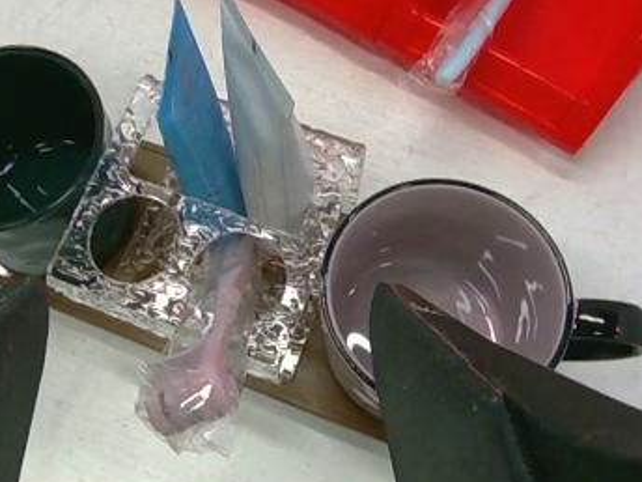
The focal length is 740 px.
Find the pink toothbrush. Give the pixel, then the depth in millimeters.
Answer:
(193, 385), 184 millimeters

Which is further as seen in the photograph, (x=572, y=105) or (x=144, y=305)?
(x=572, y=105)

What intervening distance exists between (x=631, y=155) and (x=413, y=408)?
340mm

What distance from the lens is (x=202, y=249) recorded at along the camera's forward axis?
284mm

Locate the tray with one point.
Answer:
(321, 391)

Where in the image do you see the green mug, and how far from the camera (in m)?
(6, 155), 0.364 m

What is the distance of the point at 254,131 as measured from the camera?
0.763ft

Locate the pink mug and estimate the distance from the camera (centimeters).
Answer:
(448,292), 35.0 centimeters

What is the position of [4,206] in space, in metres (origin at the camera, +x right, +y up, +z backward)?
(-0.165, 0.018, -0.367)

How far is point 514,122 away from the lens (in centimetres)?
42.0

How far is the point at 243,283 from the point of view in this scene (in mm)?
277

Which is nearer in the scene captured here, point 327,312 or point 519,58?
point 327,312

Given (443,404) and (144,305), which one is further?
(144,305)

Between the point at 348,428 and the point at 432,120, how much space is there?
0.17 m

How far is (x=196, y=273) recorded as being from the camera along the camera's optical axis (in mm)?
281

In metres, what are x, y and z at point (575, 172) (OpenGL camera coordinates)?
(0.135, 0.037, -0.413)

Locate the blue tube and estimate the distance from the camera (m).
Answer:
(193, 124), 0.246 m

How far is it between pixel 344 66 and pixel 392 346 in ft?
1.05

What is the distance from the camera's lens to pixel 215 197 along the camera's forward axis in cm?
28.5

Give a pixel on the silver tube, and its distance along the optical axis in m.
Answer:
(262, 124), 0.225 m

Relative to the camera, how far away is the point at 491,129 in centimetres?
42.0

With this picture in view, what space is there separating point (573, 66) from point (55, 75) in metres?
0.29

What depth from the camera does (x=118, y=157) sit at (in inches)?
11.56
